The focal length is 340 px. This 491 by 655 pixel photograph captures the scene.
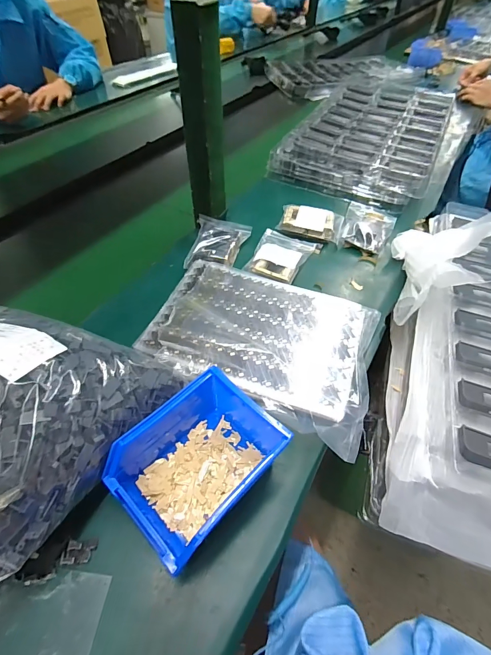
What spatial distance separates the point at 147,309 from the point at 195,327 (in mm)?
84

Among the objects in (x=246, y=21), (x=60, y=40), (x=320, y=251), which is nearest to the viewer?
(x=320, y=251)

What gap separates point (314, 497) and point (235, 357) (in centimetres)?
74.0

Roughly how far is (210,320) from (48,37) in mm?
1359

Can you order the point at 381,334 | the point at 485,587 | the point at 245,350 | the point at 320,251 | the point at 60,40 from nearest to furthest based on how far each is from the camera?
the point at 245,350
the point at 381,334
the point at 320,251
the point at 485,587
the point at 60,40

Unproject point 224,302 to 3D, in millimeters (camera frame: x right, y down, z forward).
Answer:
(-29, -34, 477)

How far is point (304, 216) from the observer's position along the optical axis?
61.2 cm

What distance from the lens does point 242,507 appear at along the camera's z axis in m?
0.328

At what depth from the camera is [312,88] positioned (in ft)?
3.944

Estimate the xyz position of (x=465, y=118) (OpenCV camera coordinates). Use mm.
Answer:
(802, -762, 1259)

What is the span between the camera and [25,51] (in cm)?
114.3

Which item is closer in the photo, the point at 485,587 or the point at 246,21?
the point at 485,587

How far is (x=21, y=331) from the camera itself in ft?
1.008

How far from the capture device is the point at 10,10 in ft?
3.537

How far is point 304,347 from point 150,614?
29.9 centimetres

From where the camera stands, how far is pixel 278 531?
31.5 centimetres

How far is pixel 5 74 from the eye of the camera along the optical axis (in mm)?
1122

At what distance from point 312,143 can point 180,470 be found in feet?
2.272

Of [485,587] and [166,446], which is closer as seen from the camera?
[166,446]

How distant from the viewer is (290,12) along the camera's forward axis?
5.688ft

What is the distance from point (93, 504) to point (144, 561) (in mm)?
68

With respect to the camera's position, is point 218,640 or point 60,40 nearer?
point 218,640

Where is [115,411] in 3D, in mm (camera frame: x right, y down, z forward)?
(-116, 75, 309)
